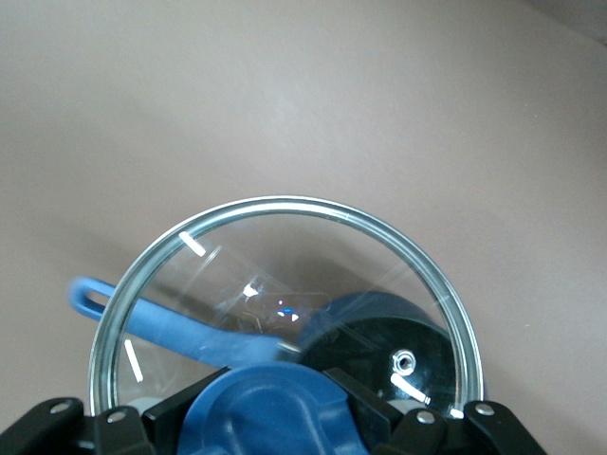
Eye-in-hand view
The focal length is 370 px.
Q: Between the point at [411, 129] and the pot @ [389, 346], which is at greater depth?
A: the point at [411, 129]
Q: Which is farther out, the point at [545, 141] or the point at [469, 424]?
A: the point at [545, 141]
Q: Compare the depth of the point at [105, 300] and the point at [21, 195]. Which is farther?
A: the point at [21, 195]
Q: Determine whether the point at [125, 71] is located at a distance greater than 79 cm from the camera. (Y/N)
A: N
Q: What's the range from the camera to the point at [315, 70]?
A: 34.3 cm
